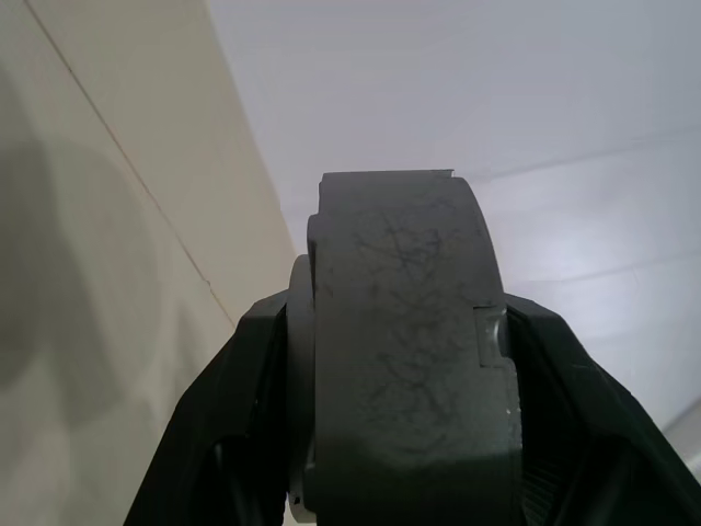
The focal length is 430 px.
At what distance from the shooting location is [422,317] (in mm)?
68

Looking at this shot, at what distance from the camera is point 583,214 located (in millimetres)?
586

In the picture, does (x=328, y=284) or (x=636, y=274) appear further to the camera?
(x=636, y=274)

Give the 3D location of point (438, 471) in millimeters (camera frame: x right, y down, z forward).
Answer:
(13, 30, 61)

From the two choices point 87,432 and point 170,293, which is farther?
point 170,293

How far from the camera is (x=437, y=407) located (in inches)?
2.50

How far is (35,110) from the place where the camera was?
0.521ft

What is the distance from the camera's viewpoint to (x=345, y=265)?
7.2cm

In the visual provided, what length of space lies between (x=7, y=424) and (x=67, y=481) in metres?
0.029

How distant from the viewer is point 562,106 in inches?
19.75

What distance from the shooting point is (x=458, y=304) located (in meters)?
0.068

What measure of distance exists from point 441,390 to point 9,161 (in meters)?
0.156

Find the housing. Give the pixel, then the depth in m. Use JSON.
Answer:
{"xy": [404, 351], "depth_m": 0.066}

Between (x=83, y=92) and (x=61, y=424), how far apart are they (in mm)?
148

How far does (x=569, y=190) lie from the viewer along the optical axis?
22.31 inches

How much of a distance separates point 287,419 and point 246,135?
0.523 meters

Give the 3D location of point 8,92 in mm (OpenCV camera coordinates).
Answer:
(-118, -60, 147)

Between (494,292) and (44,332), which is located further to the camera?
(44,332)
